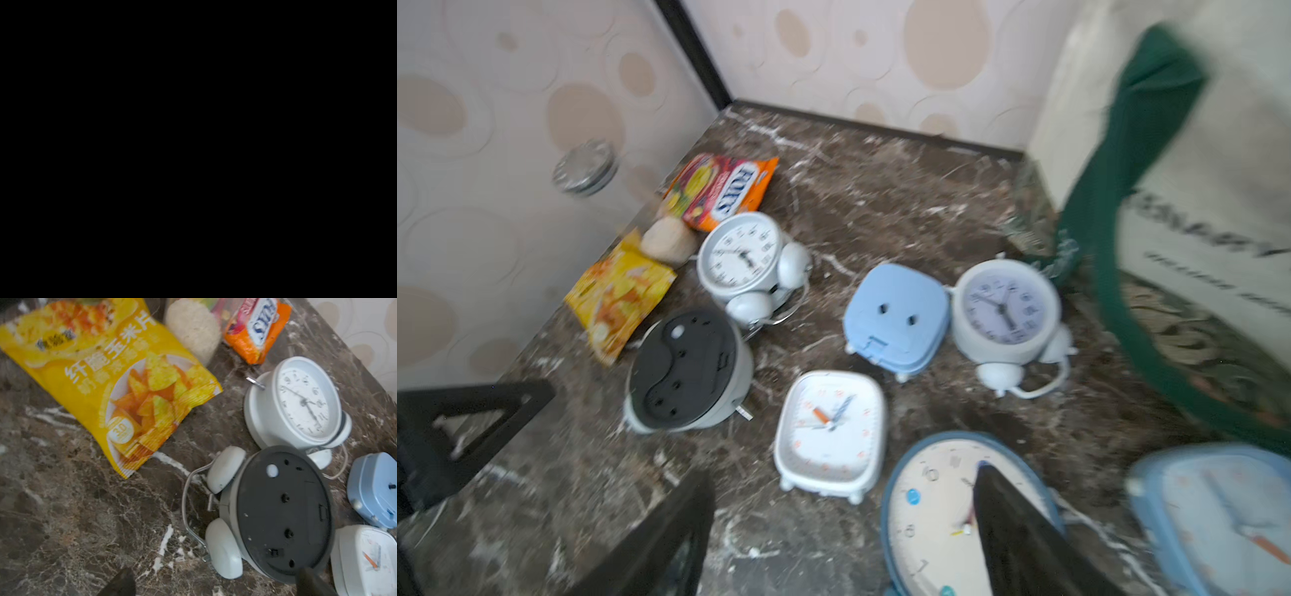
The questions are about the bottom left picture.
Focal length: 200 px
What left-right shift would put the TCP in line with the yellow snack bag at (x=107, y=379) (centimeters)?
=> Should be 8.9 centimeters to the left.
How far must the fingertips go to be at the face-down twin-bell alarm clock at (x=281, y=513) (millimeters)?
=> Approximately 108 millimeters.
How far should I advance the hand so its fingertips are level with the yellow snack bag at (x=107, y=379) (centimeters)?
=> 11.6 centimeters from the fingertips.
